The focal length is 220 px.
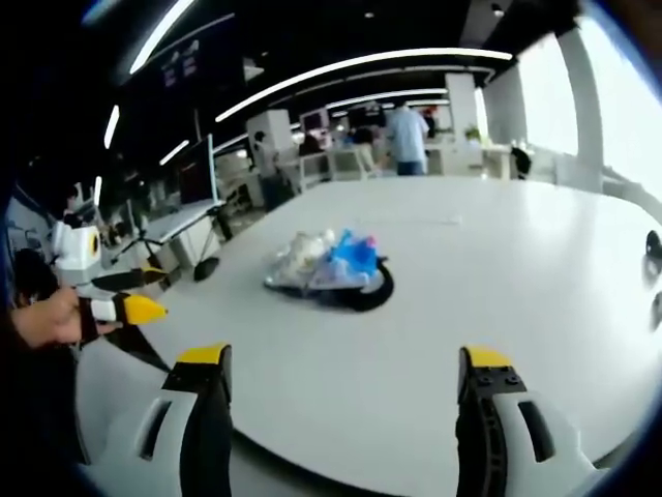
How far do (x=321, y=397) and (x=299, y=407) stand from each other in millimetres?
29

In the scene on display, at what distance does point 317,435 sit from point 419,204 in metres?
0.674

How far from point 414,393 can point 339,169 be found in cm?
263.8

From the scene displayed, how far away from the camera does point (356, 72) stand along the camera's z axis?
12.752ft

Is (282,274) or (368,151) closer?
(282,274)

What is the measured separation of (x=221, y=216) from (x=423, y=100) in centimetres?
589.5

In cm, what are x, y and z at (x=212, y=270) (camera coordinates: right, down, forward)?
(-35.3, 5.0, 52.2)

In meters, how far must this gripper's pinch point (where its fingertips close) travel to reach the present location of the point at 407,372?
0.140

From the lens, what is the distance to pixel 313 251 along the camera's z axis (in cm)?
37.3

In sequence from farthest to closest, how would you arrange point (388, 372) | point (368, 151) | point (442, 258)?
1. point (368, 151)
2. point (442, 258)
3. point (388, 372)

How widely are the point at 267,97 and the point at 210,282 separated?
568.9 centimetres

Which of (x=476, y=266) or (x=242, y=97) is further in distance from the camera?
(x=242, y=97)

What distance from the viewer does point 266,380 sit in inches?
9.29

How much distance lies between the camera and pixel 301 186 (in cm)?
279.8

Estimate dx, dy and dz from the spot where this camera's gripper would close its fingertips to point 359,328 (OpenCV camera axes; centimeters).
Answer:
(1.4, 5.2, 16.7)

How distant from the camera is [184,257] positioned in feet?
5.595

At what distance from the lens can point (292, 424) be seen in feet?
0.593

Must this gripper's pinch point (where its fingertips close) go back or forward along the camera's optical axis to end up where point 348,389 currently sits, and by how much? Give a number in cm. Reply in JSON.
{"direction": "forward", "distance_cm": 8.7}

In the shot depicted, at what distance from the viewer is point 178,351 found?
28.5 centimetres

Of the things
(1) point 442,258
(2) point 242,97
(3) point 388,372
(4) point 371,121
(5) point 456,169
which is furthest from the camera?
(2) point 242,97

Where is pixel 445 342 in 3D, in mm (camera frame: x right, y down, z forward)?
(133, 115, 241)

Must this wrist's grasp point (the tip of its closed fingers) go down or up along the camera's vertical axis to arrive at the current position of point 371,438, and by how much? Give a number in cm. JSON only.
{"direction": "down", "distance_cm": 12.9}

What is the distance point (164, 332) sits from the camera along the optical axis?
0.330m

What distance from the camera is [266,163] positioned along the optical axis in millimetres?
3423

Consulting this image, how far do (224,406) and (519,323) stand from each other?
0.343 m

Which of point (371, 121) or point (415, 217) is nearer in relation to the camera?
point (415, 217)

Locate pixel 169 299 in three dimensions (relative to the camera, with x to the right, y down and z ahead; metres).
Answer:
(-0.463, 0.127, 0.441)
